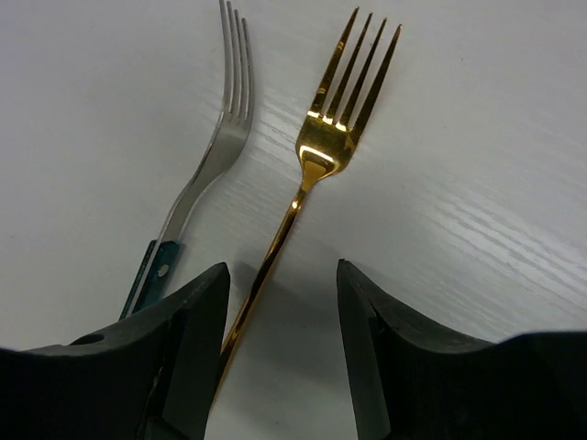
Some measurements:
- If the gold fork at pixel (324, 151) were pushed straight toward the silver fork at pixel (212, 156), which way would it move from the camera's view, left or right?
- Left.
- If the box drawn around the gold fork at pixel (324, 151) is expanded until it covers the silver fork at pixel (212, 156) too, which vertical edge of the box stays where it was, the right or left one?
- Right.
